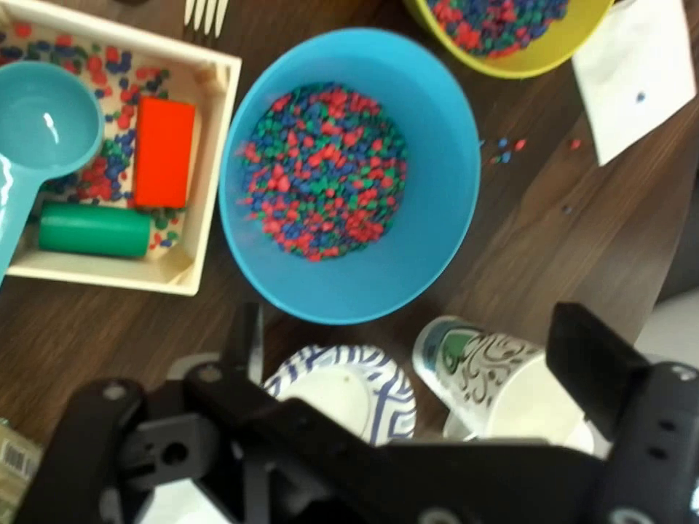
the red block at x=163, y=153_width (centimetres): 3.1
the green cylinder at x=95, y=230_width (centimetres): 2.9
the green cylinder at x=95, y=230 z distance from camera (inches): 12.3
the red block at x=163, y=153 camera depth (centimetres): 31.0
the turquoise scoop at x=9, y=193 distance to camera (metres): 0.266
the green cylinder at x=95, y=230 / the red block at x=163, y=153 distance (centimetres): 6.1
